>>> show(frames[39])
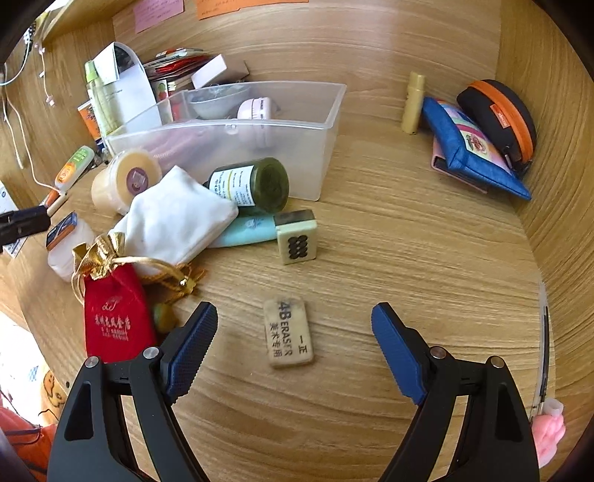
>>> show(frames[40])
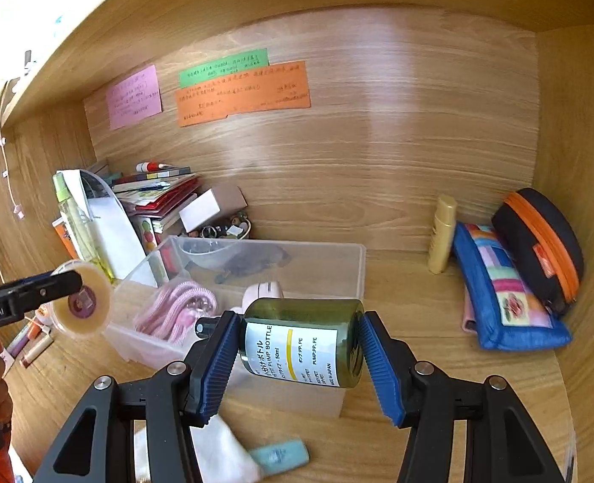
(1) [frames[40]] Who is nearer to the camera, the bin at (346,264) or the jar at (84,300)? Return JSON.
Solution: {"value": "jar"}
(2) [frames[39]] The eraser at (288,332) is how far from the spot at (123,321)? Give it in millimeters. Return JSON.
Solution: {"value_mm": 101}
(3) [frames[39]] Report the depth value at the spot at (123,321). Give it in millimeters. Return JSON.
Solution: {"value_mm": 106}
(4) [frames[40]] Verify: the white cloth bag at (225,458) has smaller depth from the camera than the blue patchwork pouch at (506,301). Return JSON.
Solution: {"value": true}
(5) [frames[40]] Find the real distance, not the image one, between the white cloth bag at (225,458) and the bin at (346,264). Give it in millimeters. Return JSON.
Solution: {"value_mm": 221}
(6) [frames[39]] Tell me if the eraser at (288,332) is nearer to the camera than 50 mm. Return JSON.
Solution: {"value": false}
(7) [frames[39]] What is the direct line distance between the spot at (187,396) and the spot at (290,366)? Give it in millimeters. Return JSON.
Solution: {"value_mm": 64}
